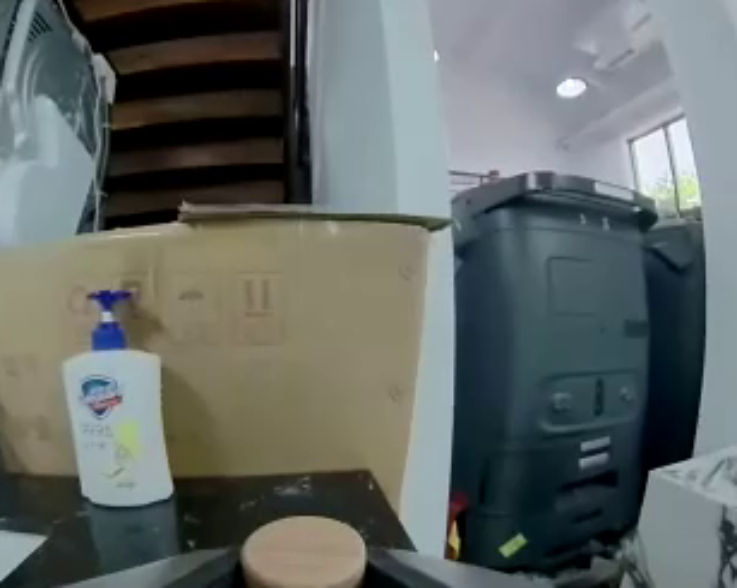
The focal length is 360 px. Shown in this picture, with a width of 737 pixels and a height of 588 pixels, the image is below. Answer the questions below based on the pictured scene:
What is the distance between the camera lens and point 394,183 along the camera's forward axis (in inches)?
24.31

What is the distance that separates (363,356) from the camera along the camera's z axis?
13.66 inches

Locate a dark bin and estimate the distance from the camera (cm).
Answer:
[562, 366], 75.4 cm

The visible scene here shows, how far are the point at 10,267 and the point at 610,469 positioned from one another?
1204 mm

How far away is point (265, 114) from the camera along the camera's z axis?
5.669 ft

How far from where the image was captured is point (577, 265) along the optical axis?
78.6 cm

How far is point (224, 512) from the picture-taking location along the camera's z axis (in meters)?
0.258

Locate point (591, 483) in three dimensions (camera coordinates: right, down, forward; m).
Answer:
(0.574, 0.444, 0.766)

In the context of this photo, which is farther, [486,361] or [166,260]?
[486,361]

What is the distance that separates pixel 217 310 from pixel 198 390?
0.081 metres

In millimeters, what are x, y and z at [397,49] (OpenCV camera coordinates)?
(62, -458, 641)

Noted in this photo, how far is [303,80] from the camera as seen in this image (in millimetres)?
1868

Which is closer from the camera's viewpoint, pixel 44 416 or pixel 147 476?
pixel 147 476

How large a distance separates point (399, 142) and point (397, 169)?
5.0cm

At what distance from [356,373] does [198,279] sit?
0.174 meters

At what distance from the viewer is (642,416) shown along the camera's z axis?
2.645ft

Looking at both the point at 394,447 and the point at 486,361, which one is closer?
the point at 394,447

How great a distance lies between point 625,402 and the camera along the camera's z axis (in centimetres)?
78.6
